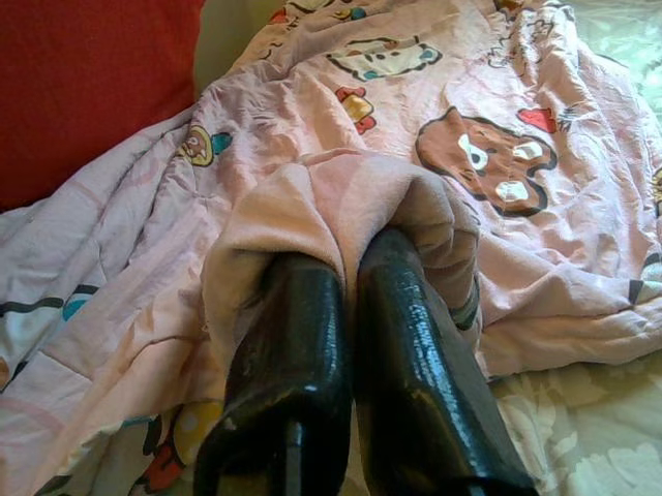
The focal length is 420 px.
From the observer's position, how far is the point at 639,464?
320 millimetres

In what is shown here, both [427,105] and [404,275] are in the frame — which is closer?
[404,275]

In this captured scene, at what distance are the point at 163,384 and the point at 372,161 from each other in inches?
10.33

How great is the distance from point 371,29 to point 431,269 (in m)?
0.889

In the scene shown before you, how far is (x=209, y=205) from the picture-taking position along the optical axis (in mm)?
522

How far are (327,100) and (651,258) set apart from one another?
0.485 meters

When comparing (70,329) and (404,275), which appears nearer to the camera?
(404,275)

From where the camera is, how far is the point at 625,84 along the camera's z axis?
656 millimetres

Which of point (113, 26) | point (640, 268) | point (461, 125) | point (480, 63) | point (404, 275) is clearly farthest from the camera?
point (480, 63)

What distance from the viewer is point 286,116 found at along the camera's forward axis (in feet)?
2.158

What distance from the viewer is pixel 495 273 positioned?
0.356 metres

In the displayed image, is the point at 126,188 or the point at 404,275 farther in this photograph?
the point at 126,188

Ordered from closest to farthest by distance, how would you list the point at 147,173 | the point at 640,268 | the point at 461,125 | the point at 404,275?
the point at 404,275
the point at 640,268
the point at 147,173
the point at 461,125

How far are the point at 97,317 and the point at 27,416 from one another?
9.4 cm

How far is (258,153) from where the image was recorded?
1.957ft

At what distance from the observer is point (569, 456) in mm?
327

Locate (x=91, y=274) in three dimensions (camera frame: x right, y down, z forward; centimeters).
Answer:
(-23.8, 3.3, 41.8)

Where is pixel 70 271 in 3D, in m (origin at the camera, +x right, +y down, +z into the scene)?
(-0.254, 0.029, 0.409)

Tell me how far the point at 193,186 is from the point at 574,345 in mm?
462

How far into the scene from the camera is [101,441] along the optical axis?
247mm

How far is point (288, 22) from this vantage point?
3.212 feet

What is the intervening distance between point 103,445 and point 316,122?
1.684 feet

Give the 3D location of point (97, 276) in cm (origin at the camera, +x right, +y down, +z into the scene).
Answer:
(-23.3, 3.5, 42.0)
